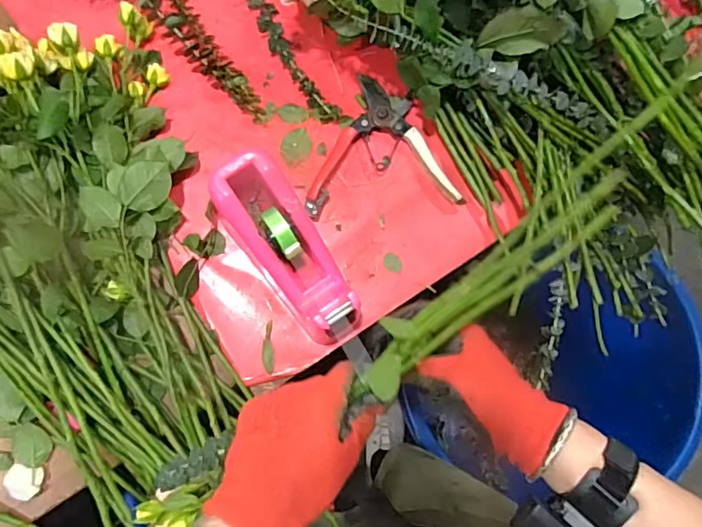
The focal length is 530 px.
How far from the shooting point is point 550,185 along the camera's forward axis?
0.585 meters

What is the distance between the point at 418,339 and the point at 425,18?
339mm

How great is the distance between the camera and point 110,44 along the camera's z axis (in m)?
0.577

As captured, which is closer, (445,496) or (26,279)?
(26,279)

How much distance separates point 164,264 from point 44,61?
0.802 feet

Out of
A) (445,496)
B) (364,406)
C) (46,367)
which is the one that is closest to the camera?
(364,406)

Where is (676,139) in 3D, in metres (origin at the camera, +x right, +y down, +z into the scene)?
(0.316, -0.121, 0.518)

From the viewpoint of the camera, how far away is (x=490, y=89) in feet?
1.841

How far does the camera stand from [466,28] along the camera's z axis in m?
0.549

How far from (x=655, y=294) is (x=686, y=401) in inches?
12.61

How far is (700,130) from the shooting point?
0.512m

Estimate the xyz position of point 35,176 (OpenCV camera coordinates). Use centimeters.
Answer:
(-31.7, -8.7, 53.5)

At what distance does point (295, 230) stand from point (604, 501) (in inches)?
13.30

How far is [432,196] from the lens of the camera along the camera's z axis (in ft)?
2.033

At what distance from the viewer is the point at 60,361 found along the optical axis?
527mm

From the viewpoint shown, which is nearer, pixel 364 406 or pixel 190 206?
pixel 364 406

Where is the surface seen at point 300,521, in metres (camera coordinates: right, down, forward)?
(-0.033, 0.167, 0.346)

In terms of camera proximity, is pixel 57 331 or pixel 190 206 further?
pixel 190 206

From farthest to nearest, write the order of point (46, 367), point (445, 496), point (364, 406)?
point (445, 496), point (46, 367), point (364, 406)

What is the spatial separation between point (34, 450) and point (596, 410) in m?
0.884

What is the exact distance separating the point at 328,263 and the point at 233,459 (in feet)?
0.708

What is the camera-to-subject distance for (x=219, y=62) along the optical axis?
0.611 m

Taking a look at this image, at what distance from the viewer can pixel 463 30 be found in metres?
0.550
